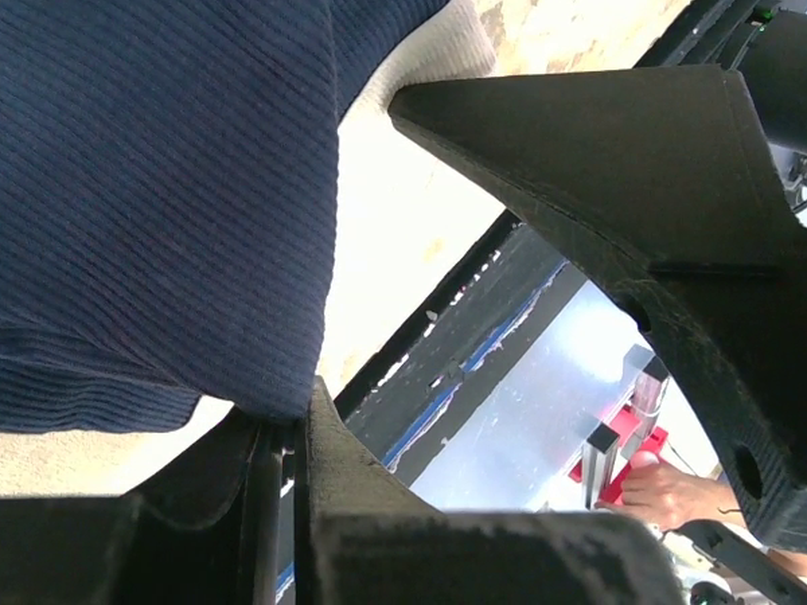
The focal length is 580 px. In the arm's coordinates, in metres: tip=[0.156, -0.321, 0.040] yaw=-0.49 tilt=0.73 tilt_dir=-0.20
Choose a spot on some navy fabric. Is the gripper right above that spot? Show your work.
Navy fabric: pixel (42, 268)
Going straight down, the gripper lands at: (235, 330)
Error right in the picture ≈ -0.047 m
Error up in the picture ≈ 0.053 m
Picture right, in the arm's axes = (cos(yaw), sin(yaw)) = (cos(-0.49), sin(-0.49)) = (0.882, -0.471)
Picture up, in the arm's axes = (-sin(yaw), cos(yaw)) = (0.471, 0.882)
Move = error right × picture right + error up × picture up = -0.047 × (0.882, -0.471) + 0.053 × (0.471, 0.882) = (-0.016, 0.069) m
Target = tip + move = (0.156, -0.321) + (-0.016, 0.069) = (0.140, -0.252) m
Length of the move = √((-0.016)² + 0.069²) = 0.071 m
Lined up (within 0.02 m)? 0.071 ≥ 0.02, so no
